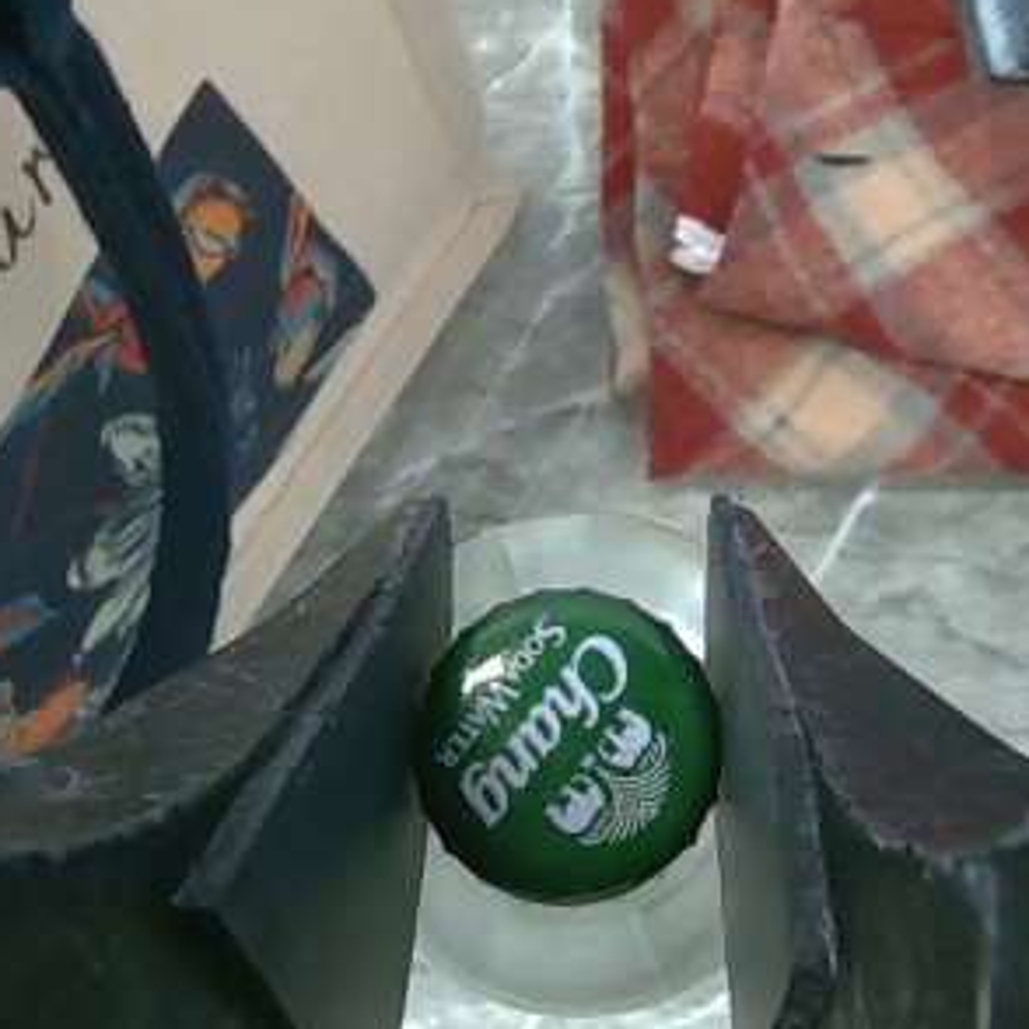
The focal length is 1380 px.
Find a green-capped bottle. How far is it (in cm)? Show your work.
Position in the image: (572, 726)
Edges: (568, 589), (568, 904)
Span in pixels = 904 - 589 = 315 px
True span ~ 2.8 cm
Depth = focal length * true span / span in pixels = 1380 * 2.8 / 315 = 12.3 cm
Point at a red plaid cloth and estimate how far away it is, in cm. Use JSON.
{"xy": [974, 278], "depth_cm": 36.4}
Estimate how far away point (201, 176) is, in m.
0.26
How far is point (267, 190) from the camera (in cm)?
28.3
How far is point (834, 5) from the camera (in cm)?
39.3
